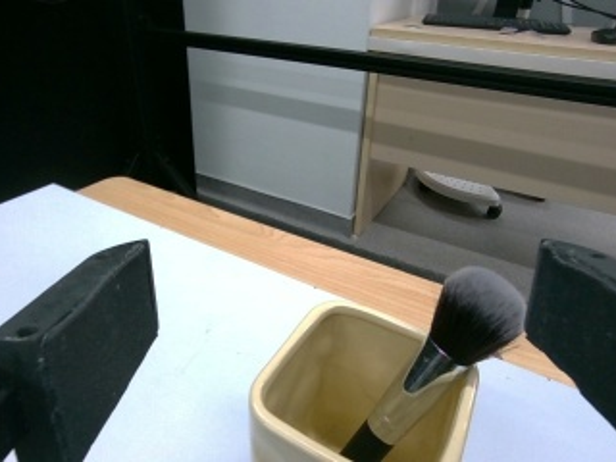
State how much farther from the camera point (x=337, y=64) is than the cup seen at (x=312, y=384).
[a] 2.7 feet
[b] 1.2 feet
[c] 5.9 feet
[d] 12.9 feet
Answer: a
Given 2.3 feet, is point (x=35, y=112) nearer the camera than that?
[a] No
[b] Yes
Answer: a
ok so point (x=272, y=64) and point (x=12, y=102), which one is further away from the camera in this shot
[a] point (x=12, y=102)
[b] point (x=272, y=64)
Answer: b
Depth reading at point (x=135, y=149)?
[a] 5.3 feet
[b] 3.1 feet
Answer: a
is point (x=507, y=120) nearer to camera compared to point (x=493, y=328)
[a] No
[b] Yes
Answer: a
